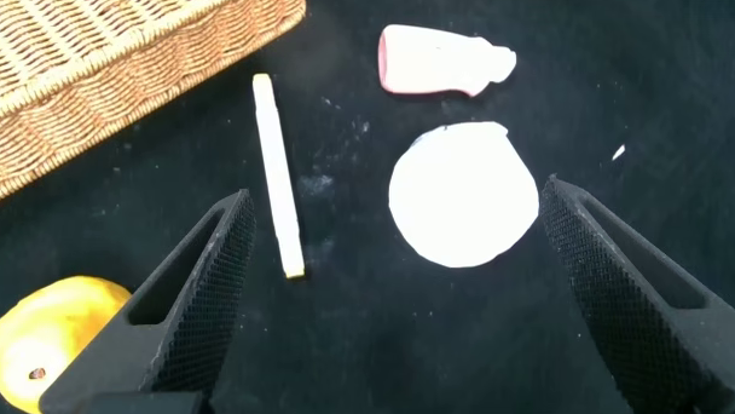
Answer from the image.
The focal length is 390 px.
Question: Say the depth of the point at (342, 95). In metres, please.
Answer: about 0.314 m

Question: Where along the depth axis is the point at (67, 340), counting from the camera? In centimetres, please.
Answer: about 16.6 cm

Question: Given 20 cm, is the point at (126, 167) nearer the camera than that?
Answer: no

